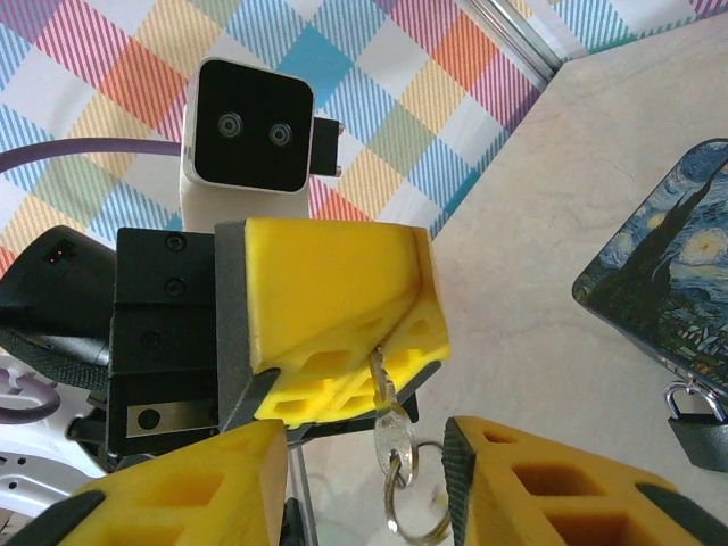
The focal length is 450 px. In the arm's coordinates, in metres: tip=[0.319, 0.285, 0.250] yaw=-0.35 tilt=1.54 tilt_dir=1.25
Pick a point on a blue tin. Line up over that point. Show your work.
Blue tin: at (666, 283)
Going straight down, the gripper lands at: (365, 443)
Error right in the picture ≈ 0.074 m
Error up in the picture ≈ 0.146 m
Picture right, in the arm's axes = (cos(yaw), sin(yaw)) = (cos(-0.35), sin(-0.35)) = (0.939, -0.343)
Picture up, in the arm's axes = (-sin(yaw), cos(yaw)) = (0.343, 0.939)
Move = error right × picture right + error up × picture up = 0.074 × (0.939, -0.343) + 0.146 × (0.343, 0.939) = (0.120, 0.112) m
Goal = tip + move = (0.319, 0.285) + (0.120, 0.112) = (0.439, 0.397) m
Length of the move = √(0.120² + 0.112²) = 0.164 m
Lined up to begin with (within 0.02 m)? 0.164 ≥ 0.02, so no
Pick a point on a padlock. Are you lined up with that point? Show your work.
Padlock: at (696, 419)
Going straight down, the gripper lands at: (365, 443)
Error right in the picture ≈ 0.036 m
Error up in the picture ≈ 0.108 m
Picture right, in the arm's axes = (cos(yaw), sin(yaw)) = (cos(-0.35), sin(-0.35)) = (0.939, -0.343)
Picture up, in the arm's axes = (-sin(yaw), cos(yaw)) = (0.343, 0.939)
Move = error right × picture right + error up × picture up = 0.036 × (0.939, -0.343) + 0.108 × (0.343, 0.939) = (0.071, 0.089) m
Goal = tip + move = (0.319, 0.285) + (0.071, 0.089) = (0.390, 0.374) m
Length of the move = √(0.071² + 0.089²) = 0.114 m
Lined up (within 0.02 m)? 0.114 ≥ 0.02, so no
